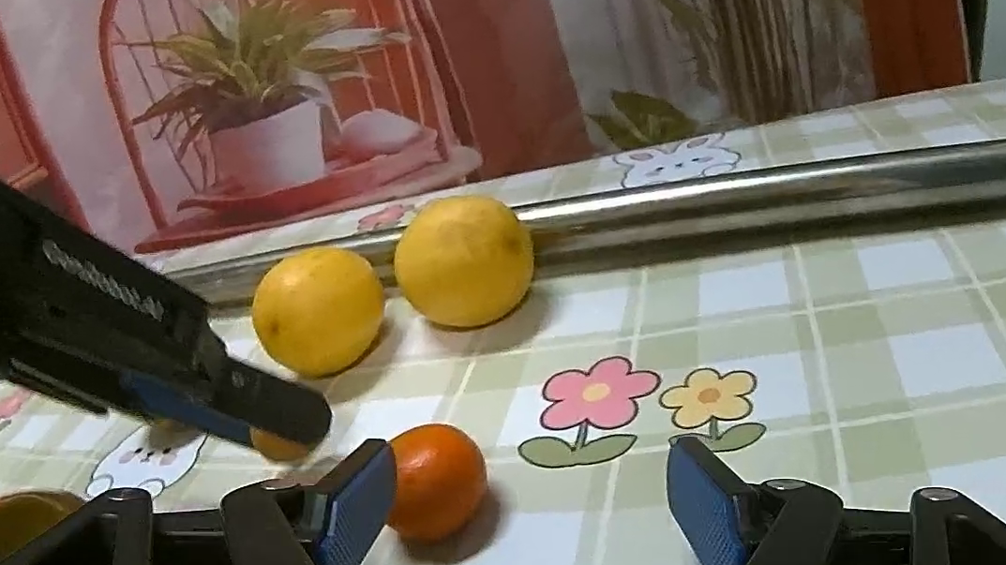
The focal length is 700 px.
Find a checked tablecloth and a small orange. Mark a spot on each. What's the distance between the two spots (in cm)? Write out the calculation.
Checked tablecloth: pixel (983, 381), depth ≈ 18.3 cm
Small orange: pixel (435, 480), depth ≈ 19.1 cm
Difference across the image ≈ 16.8 cm
Depth difference = 19.1 - 18.3 = 0.8 cm
Total distance = √(difference across the image² + depth difference²) = √(16.8² + 0.8²) = 16.8 cm
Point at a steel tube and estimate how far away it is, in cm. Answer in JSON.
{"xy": [890, 185], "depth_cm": 26.7}
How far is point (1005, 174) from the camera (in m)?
0.25
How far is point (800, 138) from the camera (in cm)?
39.6
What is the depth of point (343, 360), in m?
0.29
